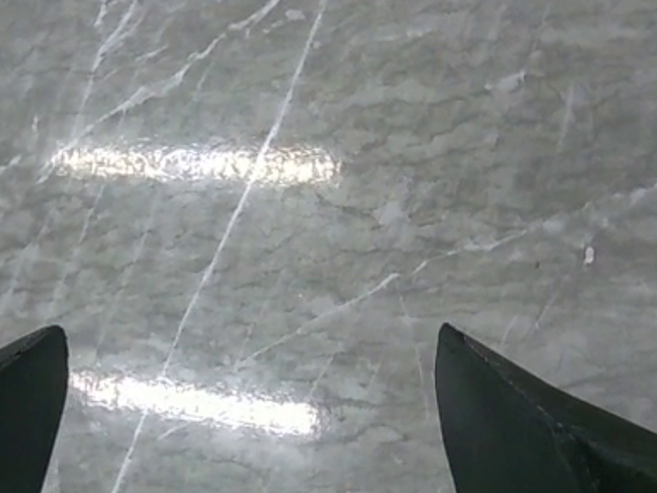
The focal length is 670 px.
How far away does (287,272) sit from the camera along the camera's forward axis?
0.33 meters

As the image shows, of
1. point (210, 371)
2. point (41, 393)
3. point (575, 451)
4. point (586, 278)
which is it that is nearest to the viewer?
point (575, 451)

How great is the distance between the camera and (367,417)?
1.051 feet

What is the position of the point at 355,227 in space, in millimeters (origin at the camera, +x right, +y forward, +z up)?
(12, 321, 9)

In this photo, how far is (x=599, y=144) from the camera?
0.980ft

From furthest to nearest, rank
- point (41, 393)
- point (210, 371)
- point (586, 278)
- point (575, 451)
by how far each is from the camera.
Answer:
point (210, 371)
point (586, 278)
point (41, 393)
point (575, 451)

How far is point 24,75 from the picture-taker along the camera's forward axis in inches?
14.14

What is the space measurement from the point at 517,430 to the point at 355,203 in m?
0.23

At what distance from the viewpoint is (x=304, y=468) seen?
327 mm

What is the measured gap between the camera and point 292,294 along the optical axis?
1.075 ft

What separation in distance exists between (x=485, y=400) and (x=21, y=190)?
32.0cm

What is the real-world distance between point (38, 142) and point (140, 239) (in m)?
0.08

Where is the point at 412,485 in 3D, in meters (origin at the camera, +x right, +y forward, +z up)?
(0.039, 0.316, -0.112)

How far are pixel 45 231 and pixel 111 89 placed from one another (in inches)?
3.36

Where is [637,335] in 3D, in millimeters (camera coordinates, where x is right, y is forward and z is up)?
(131, 296, -38)

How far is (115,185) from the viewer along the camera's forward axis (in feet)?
1.14

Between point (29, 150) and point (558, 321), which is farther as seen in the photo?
point (29, 150)

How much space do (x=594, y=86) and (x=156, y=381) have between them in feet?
0.82

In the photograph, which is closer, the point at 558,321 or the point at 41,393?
the point at 41,393

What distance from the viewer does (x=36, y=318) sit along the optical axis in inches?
14.13

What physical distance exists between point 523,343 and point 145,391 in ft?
0.62

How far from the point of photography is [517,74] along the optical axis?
305 mm

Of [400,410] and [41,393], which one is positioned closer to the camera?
[41,393]
